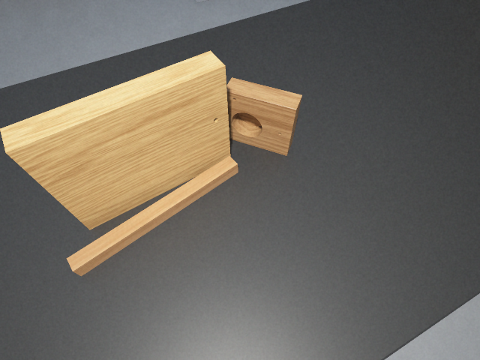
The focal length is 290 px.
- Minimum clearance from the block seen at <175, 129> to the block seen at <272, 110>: 18 mm
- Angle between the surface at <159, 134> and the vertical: 0°
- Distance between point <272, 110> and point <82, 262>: 297 mm
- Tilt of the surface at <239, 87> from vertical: 90°
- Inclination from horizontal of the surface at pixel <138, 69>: 0°
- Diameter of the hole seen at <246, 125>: 48 mm
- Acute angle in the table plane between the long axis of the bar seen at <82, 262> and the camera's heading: 52°
